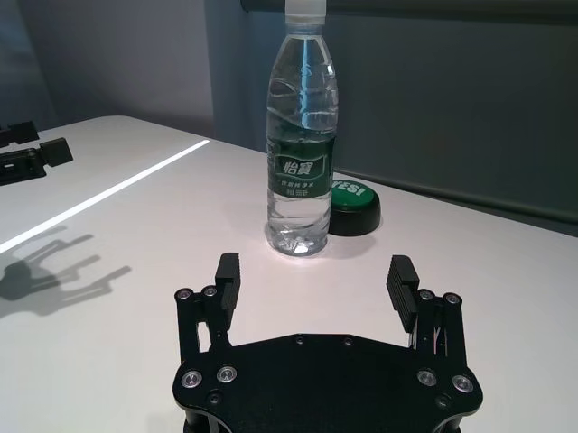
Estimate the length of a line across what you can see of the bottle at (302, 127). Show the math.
Real size ≈ 6.1 cm
Edges: (266, 127), (336, 128)
Size in pixels = √((336 - 266)² + (128 - 127)²) = 70 px
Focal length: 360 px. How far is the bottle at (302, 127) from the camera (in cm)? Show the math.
Depth = focal length × real size / size in pixels = 360 × 6.1 / 70 = 31.4 cm
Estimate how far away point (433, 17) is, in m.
0.60
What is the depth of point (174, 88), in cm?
72.1
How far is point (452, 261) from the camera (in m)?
0.37
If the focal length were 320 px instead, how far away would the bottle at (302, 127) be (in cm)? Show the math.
Depth = focal length × real size / size in pixels = 320 × 6.1 / 70 = 27.9 cm
